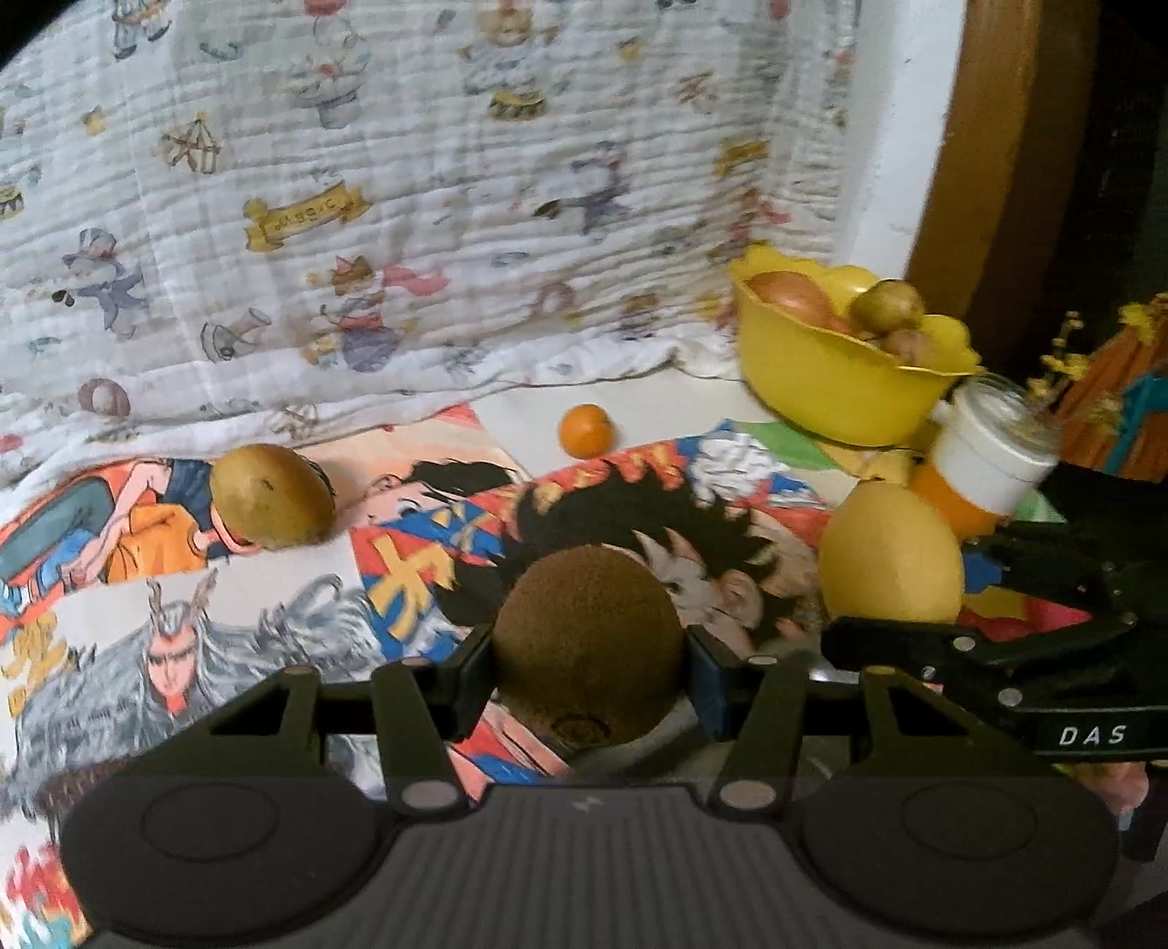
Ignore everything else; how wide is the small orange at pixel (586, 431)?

Close to 36 mm.

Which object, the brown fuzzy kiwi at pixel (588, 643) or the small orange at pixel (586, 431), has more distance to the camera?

That's the small orange.

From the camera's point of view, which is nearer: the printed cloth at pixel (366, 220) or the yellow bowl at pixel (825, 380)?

The printed cloth, it seems.

